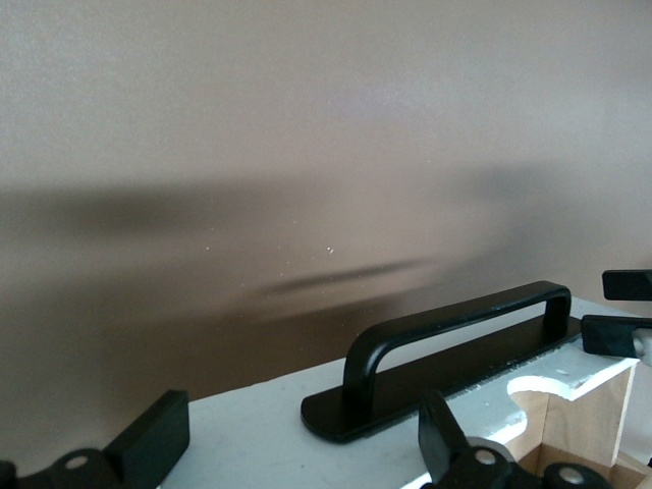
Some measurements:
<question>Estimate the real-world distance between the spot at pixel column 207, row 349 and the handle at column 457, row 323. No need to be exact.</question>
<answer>~7in.</answer>
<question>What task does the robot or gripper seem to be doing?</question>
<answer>It seems to be reaching for the black handle, perhaps to open or close a drawer.</answer>
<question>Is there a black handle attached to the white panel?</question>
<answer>Yes, there is.</answer>
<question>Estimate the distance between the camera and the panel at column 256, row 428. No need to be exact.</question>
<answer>~6in.</answer>
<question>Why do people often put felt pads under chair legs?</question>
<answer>The pads help keep the chair from scratching the floor and make it quieter to move.</answer>
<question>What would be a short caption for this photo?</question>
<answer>Gripper near a black handle on a white panel</answer>
